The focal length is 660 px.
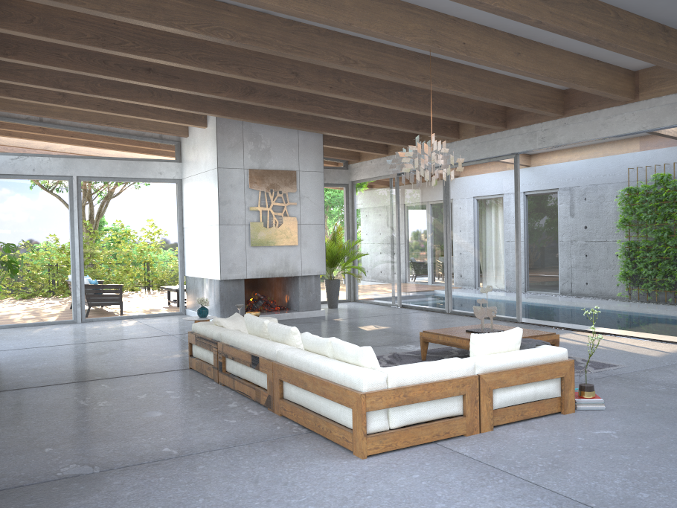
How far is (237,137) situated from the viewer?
11.4 metres

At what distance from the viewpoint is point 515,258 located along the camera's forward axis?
420 inches

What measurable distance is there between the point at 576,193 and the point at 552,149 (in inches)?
50.0

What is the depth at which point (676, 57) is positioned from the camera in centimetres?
702

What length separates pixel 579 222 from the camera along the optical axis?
14627mm

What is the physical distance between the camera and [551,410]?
507cm

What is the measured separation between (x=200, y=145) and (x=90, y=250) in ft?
9.31

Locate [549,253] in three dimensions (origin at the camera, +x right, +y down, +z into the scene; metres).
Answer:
(4.99, -0.02, 15.50)

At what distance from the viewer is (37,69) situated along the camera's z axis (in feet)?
30.7

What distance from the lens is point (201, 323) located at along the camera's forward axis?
7310 millimetres

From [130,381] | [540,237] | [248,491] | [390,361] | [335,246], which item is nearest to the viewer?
[248,491]

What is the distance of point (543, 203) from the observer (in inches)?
615

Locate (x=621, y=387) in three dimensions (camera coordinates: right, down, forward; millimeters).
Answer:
(2587, 1217, 5963)

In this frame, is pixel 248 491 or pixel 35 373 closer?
pixel 248 491

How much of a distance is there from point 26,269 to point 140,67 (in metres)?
4.95

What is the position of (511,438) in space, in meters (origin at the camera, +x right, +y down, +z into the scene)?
(1.20, 1.28, 4.53)

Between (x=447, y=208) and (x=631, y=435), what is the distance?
7919 mm

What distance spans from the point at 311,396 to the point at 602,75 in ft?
19.1

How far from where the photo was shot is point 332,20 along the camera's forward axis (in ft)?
20.7

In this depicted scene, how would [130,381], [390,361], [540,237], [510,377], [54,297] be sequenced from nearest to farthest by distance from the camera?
[510,377] < [130,381] < [390,361] < [54,297] < [540,237]

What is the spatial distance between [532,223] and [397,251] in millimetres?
4361

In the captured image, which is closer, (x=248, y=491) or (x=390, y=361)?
(x=248, y=491)

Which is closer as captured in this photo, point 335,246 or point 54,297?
point 54,297
